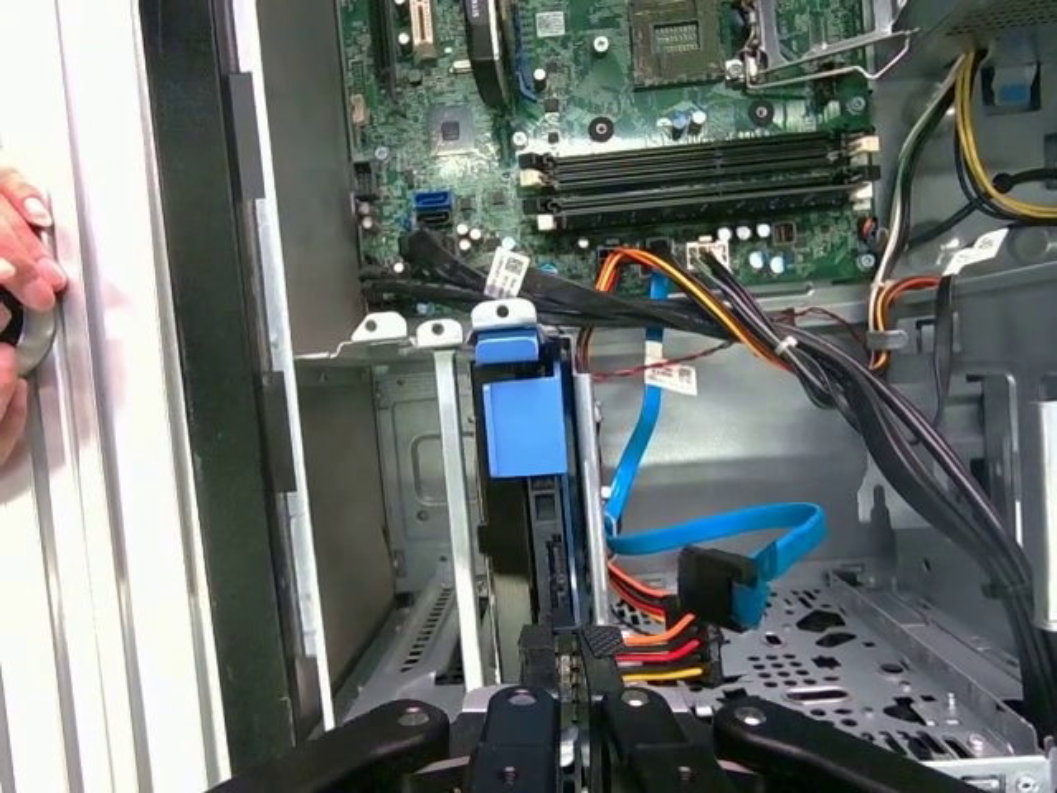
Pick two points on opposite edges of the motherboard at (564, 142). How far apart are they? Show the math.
Actual size: about 24.3 cm
Opposite edges: (352, 142), (876, 142)
Size in pixels = 876 - 352 = 524 px
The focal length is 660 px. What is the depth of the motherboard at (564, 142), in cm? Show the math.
Distance = focal length * actual size / size in pixels = 660 * 24.3 / 524 = 30.6 cm
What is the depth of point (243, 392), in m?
0.167
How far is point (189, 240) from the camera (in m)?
0.165
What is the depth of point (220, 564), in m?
0.169
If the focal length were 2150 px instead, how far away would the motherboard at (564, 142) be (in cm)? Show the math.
Distance = focal length * actual size / size in pixels = 2150 * 24.3 / 524 = 99.7 cm
